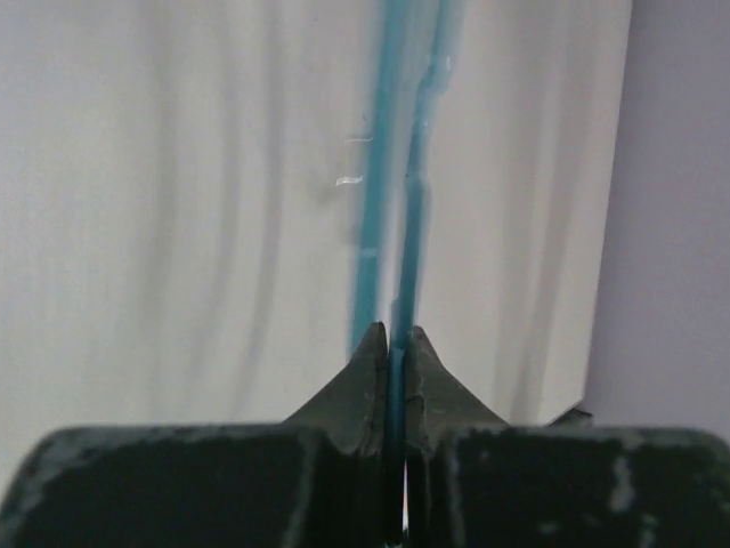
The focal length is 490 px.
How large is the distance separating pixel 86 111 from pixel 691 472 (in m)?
0.201

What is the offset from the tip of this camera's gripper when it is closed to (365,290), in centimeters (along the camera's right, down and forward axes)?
(-0.9, -0.8, 15.8)

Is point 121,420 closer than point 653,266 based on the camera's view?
Yes

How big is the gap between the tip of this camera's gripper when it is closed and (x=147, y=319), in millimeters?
111

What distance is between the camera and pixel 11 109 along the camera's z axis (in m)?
0.162

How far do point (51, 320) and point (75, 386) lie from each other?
2.6 centimetres

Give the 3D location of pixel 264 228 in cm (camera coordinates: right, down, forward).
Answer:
(-4.8, -2.2, 24.2)

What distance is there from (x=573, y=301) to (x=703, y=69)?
39.6 cm

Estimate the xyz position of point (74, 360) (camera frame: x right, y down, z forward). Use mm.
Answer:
(-104, 31, 184)

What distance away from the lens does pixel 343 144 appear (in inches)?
10.93

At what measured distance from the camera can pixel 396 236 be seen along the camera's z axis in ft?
1.067

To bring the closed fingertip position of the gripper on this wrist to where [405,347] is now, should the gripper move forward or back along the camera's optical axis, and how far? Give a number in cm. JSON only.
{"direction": "back", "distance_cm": 2.9}

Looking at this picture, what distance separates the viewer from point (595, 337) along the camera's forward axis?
0.772m

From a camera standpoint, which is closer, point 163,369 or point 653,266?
point 163,369

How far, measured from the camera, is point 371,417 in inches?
3.17

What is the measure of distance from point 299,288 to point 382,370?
0.539 ft

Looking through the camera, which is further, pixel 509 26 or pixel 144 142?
pixel 509 26

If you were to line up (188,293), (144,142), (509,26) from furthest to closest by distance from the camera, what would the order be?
(509,26), (188,293), (144,142)

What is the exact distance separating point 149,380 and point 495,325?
1.092 ft

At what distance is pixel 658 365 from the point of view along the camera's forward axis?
713 mm

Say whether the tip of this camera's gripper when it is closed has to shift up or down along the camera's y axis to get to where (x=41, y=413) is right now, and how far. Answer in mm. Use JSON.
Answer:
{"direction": "down", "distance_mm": 30}

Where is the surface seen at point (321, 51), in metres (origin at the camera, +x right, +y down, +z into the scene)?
(-0.022, -0.115, 0.256)

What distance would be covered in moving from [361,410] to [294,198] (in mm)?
186

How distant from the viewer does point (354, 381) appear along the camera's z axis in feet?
0.324

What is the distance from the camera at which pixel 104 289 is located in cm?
18.9

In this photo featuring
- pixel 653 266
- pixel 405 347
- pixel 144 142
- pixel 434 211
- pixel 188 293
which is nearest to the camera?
pixel 405 347

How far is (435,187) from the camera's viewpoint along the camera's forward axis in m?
0.354
